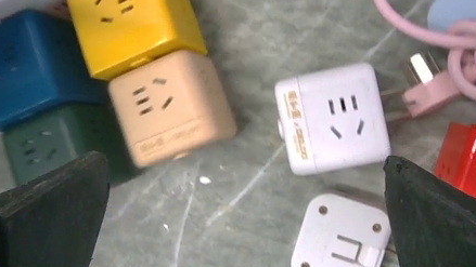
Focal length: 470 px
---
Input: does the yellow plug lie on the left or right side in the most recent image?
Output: Left
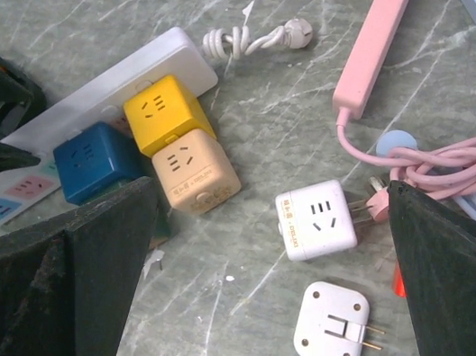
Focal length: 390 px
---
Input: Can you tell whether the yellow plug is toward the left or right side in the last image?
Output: Left
